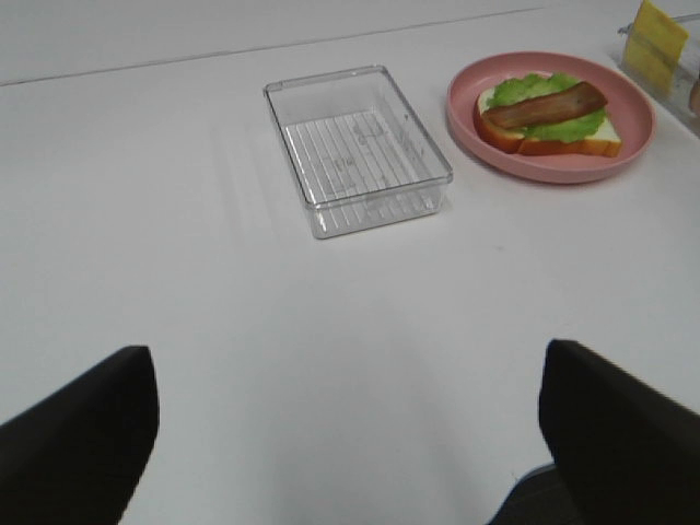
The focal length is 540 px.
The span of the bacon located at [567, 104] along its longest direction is 118 millimetres.
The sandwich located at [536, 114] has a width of 133 millimetres.
